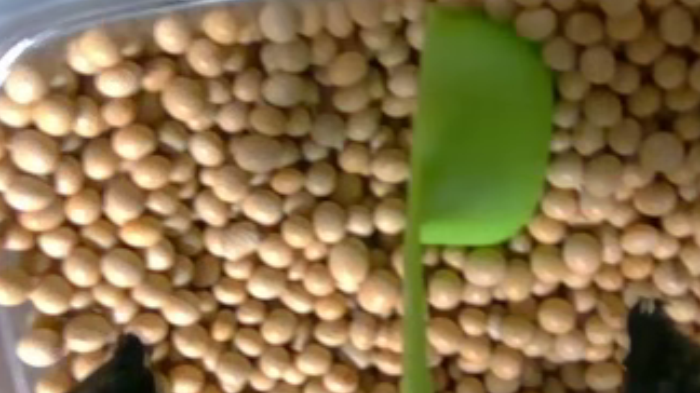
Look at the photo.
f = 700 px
Camera-to-spot at (x=675, y=372) range?
A: 7.8 centimeters B: 12.5 centimeters
A: 7.8 centimeters
For this image, determine the depth of the spot at (x=377, y=80).
A: 24.5 centimeters B: 51.2 centimeters C: 11.7 centimeters D: 5.6 centimeters
C: 11.7 centimeters
Give me the depth of the spot at (x=234, y=372).
A: 18.8 centimeters B: 13.2 centimeters
B: 13.2 centimeters
how far away is the spot at (x=48, y=210) from the camera in this shot
A: 23.9 centimeters B: 11.8 centimeters C: 48.2 centimeters D: 97.3 centimeters
B: 11.8 centimeters
